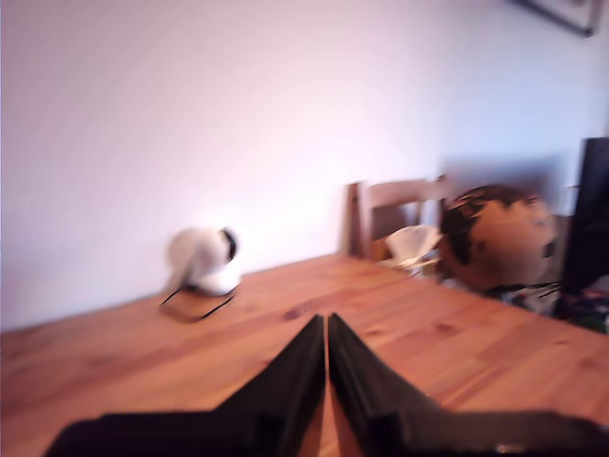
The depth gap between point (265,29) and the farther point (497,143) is 0.642 m.
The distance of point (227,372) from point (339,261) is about 0.500 m.
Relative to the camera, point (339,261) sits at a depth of 0.988 m.
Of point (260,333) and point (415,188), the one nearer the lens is point (260,333).
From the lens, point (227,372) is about 0.529 m away.
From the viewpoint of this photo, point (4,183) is 0.593 m away.
